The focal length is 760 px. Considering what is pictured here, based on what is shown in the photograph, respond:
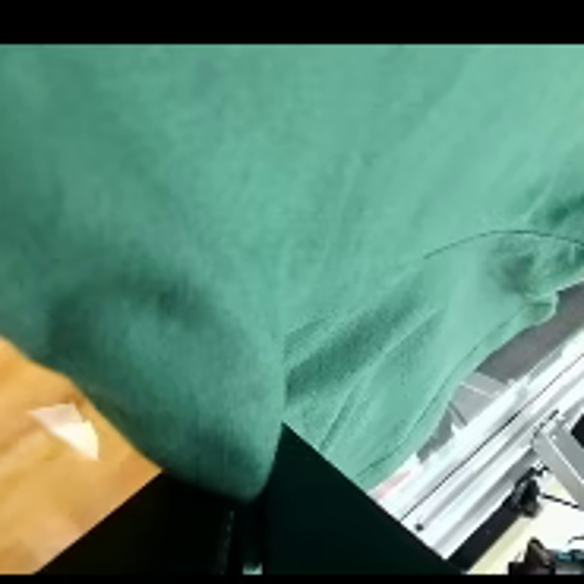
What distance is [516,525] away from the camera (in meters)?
0.89

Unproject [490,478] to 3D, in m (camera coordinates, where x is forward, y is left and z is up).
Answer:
(0.546, -0.142, -0.133)

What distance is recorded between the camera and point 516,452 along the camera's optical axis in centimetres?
55.5

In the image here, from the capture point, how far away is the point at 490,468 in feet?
1.76

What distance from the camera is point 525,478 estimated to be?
69.5cm

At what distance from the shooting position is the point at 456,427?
1.326 ft

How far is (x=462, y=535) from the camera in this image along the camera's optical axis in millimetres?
658

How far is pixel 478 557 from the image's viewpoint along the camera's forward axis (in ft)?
2.84

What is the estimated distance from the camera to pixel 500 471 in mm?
549

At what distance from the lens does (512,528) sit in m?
0.89

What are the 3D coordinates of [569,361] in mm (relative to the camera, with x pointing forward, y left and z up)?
(555, -199, -50)
